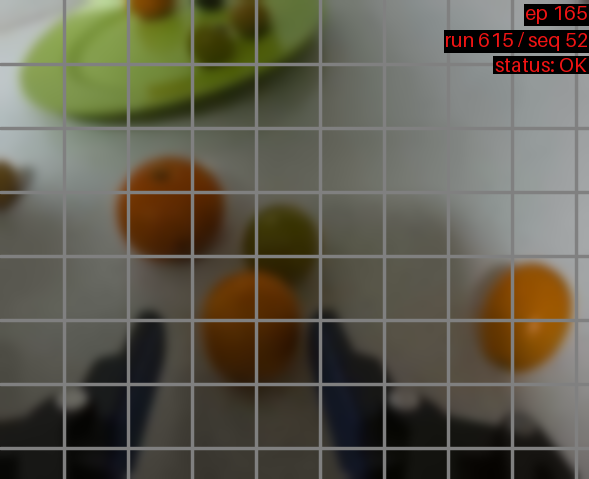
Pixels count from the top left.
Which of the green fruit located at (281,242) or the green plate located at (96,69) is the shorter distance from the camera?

the green fruit

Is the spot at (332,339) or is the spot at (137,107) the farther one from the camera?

the spot at (137,107)

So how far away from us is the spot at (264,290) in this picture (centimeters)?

11.8 centimeters

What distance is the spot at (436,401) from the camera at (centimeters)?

12.4 centimeters

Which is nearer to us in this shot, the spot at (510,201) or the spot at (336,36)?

the spot at (510,201)

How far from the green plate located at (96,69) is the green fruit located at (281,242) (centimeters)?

19.9 centimeters

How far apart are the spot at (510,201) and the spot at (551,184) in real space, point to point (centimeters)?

3.1 centimeters

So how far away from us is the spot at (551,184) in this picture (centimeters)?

17.6 centimeters

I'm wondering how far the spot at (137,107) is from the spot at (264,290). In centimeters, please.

12.3 centimeters

